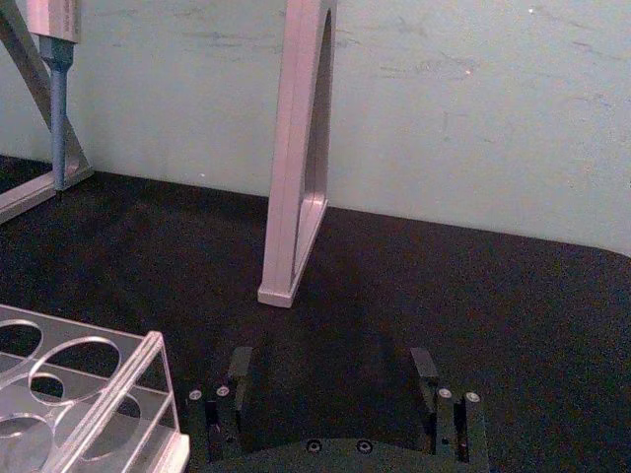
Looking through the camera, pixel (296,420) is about 8.3 inches away.
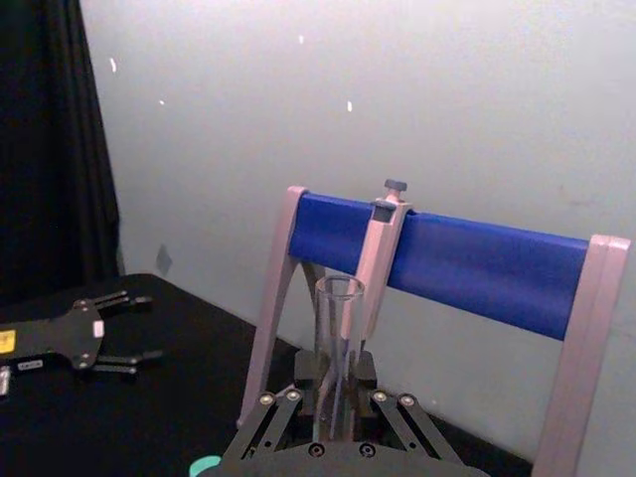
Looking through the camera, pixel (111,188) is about 36.7 inches away.
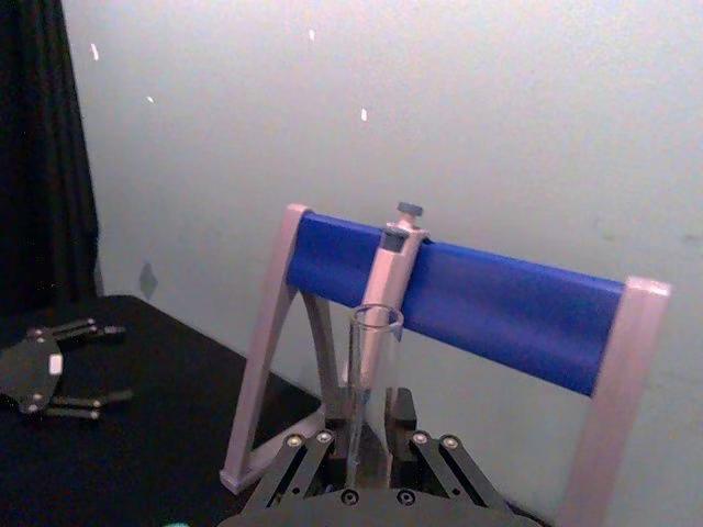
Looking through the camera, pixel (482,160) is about 15.4 inches away.
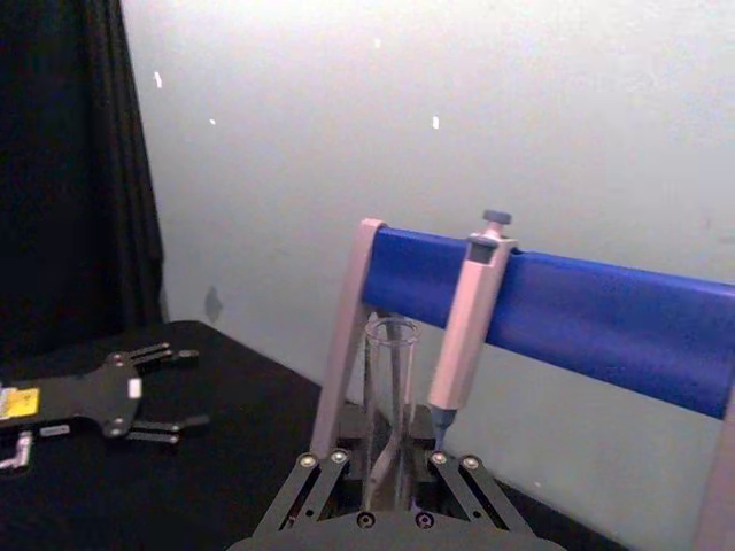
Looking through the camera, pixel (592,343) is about 10.6 inches away.
